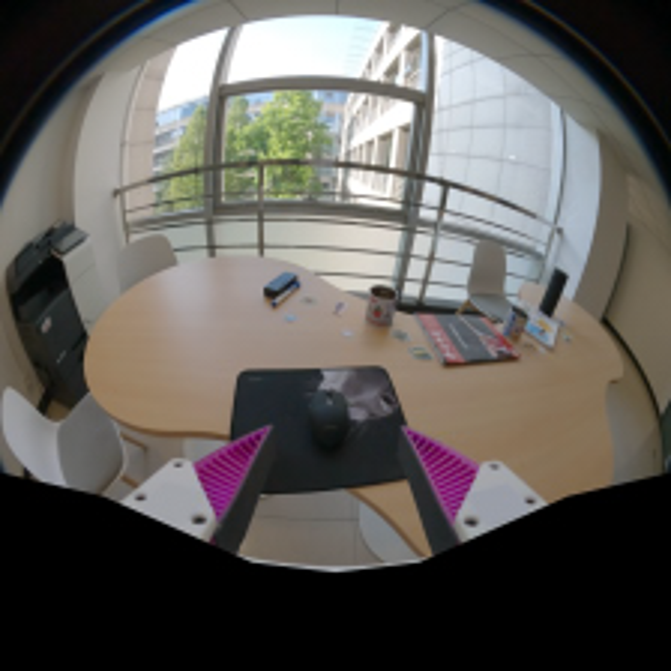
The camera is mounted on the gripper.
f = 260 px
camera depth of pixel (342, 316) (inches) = 27.1
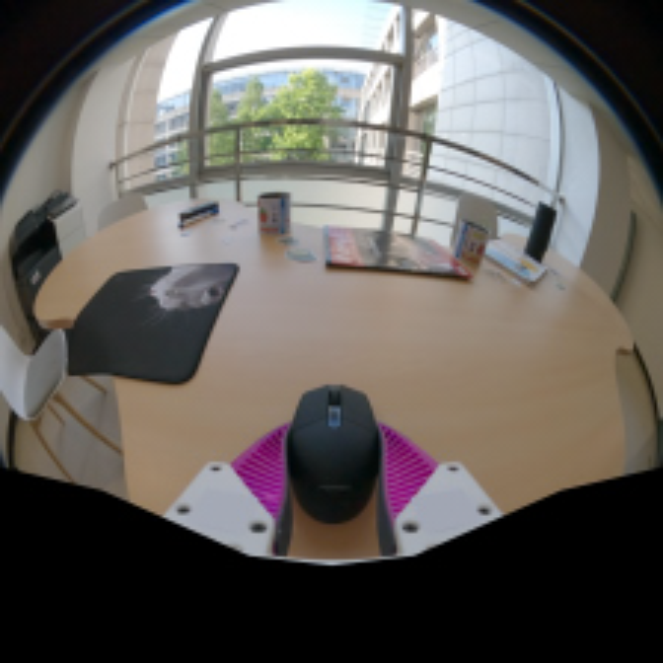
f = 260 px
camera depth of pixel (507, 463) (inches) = 6.8
